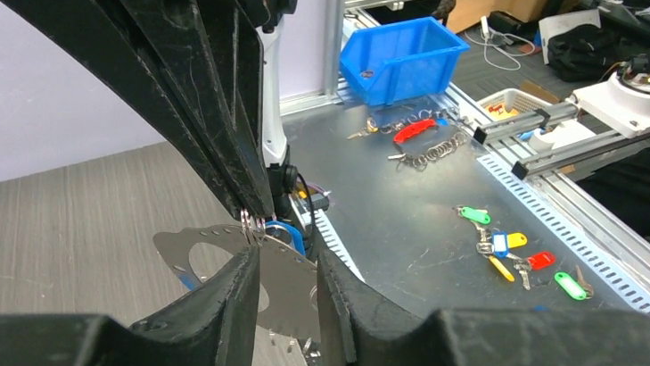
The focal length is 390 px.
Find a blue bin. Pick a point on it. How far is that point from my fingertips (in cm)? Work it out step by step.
Where the fingertips would meet: pixel (285, 254), depth ≈ 14.9 cm
Blue bin: pixel (388, 79), depth ≈ 82.3 cm
Forward = object depth − fingertip depth = 82.3 − 14.9 = 67.4 cm
Right of the fingertips ≈ 20.8 cm
Down from the fingertips ≈ -29.1 cm
Total distance = √(forward² + right² + down²) = √(67.4² + 20.8² + (-29.1)²) = 76.3 cm
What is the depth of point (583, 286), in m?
0.570
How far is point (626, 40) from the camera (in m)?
2.495
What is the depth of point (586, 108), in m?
0.817
